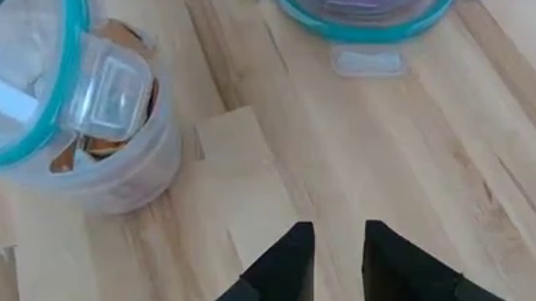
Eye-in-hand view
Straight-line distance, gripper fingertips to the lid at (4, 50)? Roughly 17.0 centimetres.
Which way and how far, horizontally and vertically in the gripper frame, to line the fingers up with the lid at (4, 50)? 13.6 centimetres left / 3.6 centimetres up.
